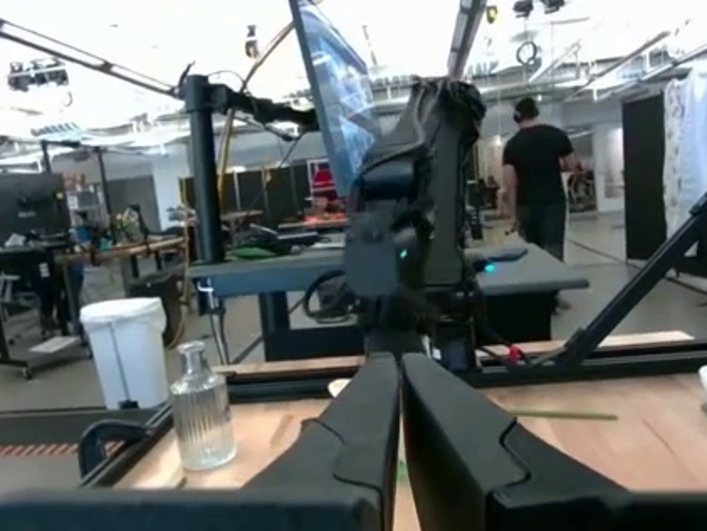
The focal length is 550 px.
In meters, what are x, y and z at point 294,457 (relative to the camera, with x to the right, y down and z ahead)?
(-0.007, 0.023, 0.064)

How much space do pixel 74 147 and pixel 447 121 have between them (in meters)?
5.191

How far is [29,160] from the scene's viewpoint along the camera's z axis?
5125 mm

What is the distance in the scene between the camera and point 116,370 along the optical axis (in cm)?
306.4

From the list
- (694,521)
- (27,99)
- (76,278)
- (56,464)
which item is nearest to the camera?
(694,521)

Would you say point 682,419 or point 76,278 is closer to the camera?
point 682,419

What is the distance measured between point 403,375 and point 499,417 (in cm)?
2.2

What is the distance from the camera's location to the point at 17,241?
13.163 ft

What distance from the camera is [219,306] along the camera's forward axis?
118.5 cm

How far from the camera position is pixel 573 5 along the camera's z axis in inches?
188.51

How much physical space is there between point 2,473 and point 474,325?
8.660ft

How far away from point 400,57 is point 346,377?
455.1cm

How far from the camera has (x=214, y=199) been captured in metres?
1.153

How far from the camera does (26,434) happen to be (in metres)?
2.862

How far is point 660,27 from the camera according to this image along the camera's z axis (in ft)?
15.436

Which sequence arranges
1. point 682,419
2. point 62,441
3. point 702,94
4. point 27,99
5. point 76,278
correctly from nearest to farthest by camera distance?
point 682,419
point 62,441
point 702,94
point 76,278
point 27,99

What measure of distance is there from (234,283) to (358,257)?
0.634 meters

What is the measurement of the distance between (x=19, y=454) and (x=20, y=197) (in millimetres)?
2179

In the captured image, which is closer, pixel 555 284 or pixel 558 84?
pixel 555 284

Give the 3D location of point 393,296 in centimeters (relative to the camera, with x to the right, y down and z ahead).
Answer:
(4.0, 3.1, 54.1)

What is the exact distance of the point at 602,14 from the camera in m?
4.778

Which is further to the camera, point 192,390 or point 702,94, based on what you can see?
point 702,94

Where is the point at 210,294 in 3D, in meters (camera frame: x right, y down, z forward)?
(-0.301, 0.063, 1.144)
